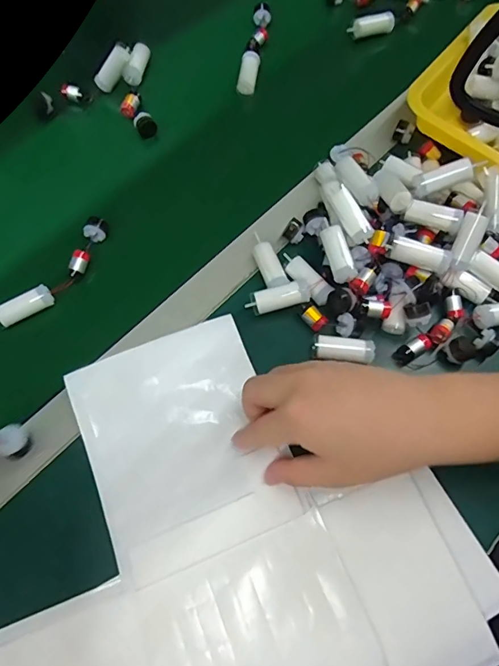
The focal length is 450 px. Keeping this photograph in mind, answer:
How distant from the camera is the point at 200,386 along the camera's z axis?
386 mm

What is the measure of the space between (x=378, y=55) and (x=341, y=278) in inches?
16.38

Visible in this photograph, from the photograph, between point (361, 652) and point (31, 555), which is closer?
point (361, 652)

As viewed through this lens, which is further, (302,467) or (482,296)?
(482,296)

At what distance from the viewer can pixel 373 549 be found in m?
0.34

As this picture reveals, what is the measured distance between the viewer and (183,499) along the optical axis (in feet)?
1.18

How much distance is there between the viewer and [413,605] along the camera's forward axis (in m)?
0.33

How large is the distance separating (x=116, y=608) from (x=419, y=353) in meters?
0.31

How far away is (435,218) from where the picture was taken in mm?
399

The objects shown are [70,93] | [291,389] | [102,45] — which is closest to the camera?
[291,389]

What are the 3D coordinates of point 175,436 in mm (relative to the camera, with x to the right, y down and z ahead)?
(-62, 87, 376)

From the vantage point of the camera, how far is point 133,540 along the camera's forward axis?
34.6 centimetres

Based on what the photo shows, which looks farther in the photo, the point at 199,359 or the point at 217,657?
the point at 199,359

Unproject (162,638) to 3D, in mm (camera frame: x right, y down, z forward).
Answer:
(-63, 219, 322)

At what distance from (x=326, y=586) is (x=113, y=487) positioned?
0.18m

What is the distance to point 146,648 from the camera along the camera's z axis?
319mm

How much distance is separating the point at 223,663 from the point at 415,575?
15.3 centimetres

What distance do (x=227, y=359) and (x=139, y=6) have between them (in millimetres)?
643

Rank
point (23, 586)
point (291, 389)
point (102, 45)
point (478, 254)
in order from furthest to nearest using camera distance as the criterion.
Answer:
point (102, 45), point (478, 254), point (23, 586), point (291, 389)

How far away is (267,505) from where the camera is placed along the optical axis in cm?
35.3

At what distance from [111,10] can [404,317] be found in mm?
656

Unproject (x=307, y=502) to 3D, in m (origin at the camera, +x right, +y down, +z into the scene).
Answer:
(0.046, 0.132, 0.351)

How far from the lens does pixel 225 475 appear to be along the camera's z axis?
365 mm
